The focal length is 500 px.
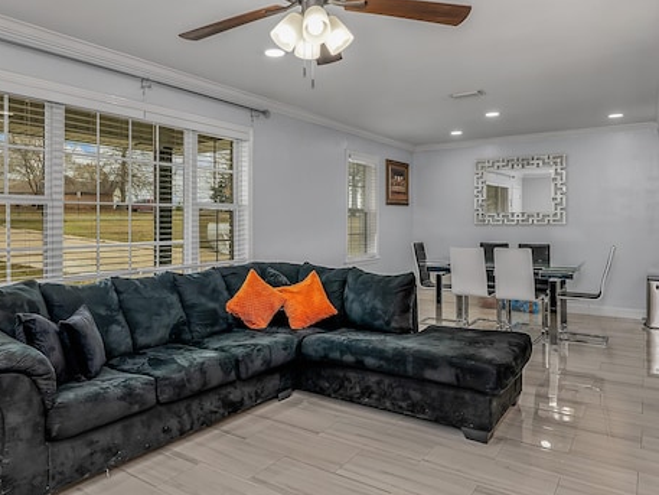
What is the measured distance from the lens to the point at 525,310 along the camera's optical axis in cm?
701

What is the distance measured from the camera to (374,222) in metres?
7.38

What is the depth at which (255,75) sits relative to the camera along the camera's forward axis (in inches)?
167

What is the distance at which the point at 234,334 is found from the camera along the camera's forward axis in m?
3.79

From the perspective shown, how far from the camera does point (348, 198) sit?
664 centimetres

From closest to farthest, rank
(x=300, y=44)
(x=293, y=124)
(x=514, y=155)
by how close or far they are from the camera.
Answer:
(x=300, y=44), (x=293, y=124), (x=514, y=155)

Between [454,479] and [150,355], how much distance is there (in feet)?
6.19

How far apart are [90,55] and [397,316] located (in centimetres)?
297

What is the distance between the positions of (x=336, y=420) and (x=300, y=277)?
154 centimetres

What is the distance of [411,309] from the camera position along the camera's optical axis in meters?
3.96

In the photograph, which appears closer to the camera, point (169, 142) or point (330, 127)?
point (169, 142)

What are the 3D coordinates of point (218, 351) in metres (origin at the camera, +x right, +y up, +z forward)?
(-0.73, -0.68, 3.26)

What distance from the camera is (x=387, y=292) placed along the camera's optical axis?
13.2ft

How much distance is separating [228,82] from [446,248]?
4889 mm

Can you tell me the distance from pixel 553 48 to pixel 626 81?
54.6 inches

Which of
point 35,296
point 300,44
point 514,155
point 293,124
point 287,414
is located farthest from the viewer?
point 514,155

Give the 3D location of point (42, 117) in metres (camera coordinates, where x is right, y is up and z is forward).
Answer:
(-1.97, 0.89, 3.27)

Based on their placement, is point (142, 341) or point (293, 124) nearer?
point (142, 341)

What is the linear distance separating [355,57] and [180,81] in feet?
4.96

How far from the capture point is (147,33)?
3.24 metres

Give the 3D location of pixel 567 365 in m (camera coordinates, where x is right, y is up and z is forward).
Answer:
(2.07, -1.03, 4.64)

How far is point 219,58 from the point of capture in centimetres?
378

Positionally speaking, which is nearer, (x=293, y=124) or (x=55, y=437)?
(x=55, y=437)
